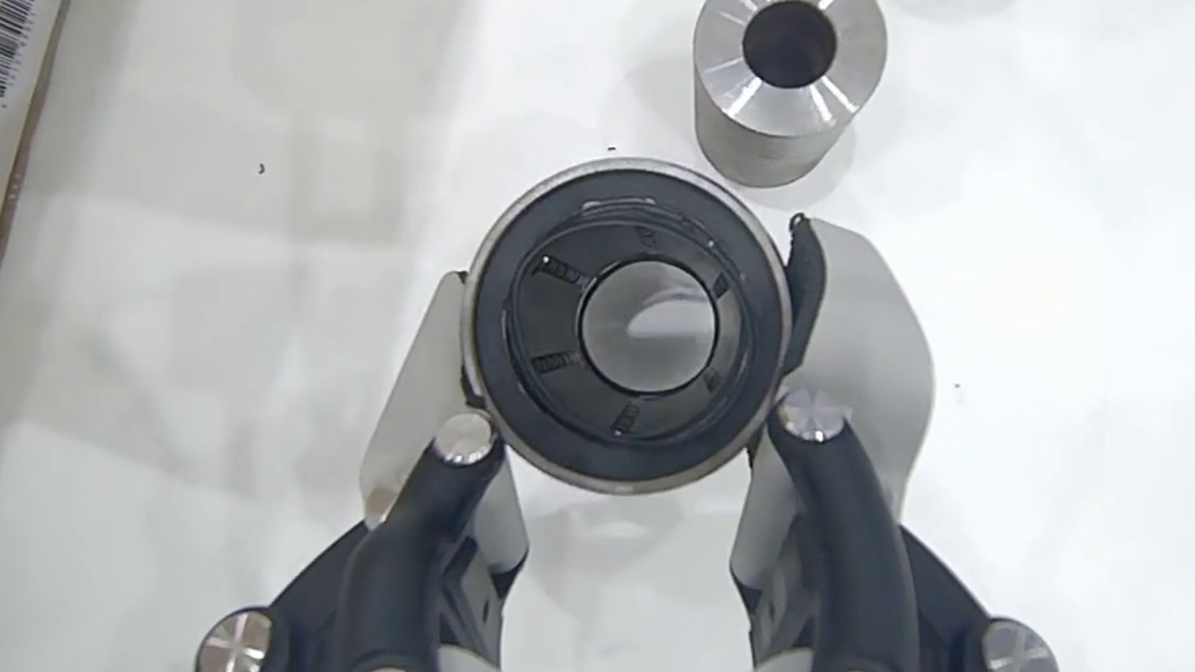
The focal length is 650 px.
[request] Does the black-faced round bearing have a width larger than 8 cm?
[reply] No.
